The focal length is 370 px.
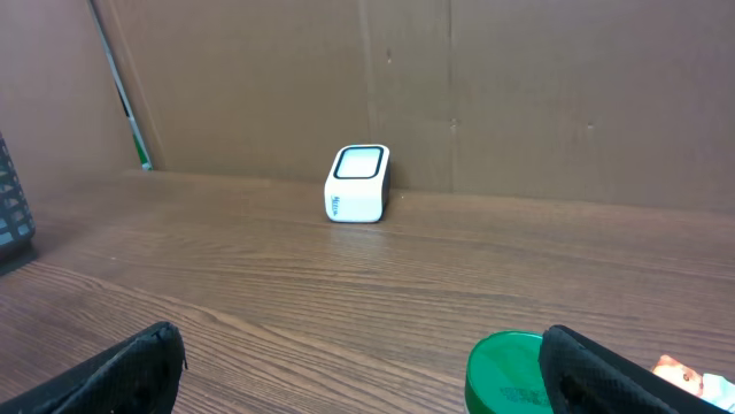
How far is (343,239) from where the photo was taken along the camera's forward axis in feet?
1.755

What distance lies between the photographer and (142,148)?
3.334 feet

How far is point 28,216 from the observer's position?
0.555m

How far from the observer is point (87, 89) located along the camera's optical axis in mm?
907

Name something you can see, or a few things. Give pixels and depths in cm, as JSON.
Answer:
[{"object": "jar", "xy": [513, 372], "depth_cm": 20.6}, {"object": "scanner", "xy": [358, 182], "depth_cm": 56.4}]

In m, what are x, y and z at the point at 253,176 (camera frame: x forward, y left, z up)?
(0.857, 0.255, 0.066)

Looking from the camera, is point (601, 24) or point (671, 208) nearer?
point (601, 24)

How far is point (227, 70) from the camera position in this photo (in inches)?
30.22

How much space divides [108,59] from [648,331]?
46.60 inches

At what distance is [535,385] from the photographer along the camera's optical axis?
197mm

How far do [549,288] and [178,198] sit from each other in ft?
2.282

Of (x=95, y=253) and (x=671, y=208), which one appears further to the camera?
(x=95, y=253)

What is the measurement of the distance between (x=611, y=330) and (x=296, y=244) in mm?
382

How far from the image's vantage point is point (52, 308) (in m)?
0.450

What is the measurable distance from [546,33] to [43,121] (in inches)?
40.79

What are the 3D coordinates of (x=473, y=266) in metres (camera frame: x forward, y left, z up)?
(0.443, -0.130, -0.072)

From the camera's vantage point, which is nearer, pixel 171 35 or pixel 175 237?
pixel 175 237

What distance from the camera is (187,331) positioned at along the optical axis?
0.388 m
